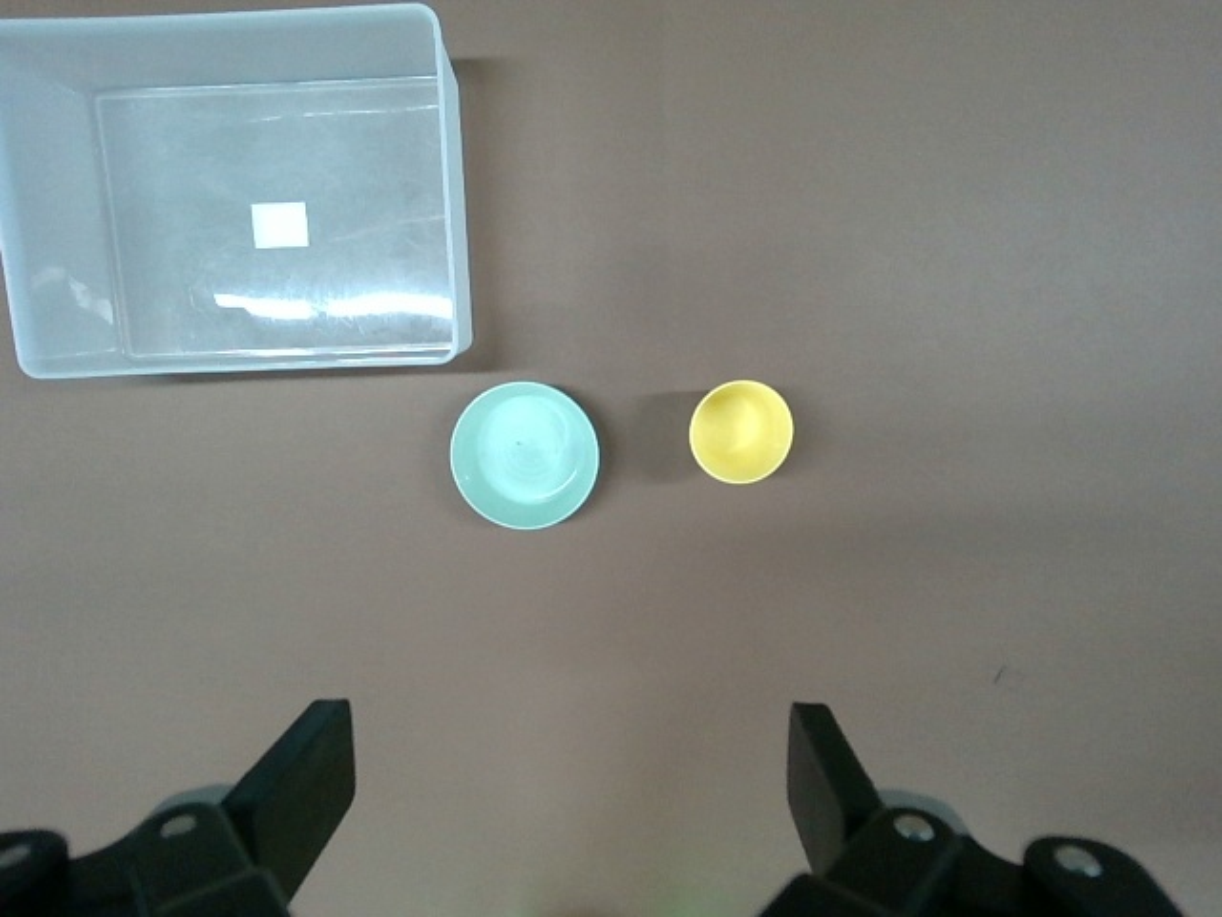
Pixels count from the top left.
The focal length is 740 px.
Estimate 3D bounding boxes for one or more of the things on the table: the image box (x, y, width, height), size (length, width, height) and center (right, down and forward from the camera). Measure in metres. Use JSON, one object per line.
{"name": "yellow cup", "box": [689, 380, 105, 105], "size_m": [0.076, 0.076, 0.052], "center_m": [0.102, -0.022, 0.603]}
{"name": "teal bowl", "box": [451, 382, 149, 149], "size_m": [0.120, 0.119, 0.022], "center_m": [-0.072, -0.003, 0.623]}

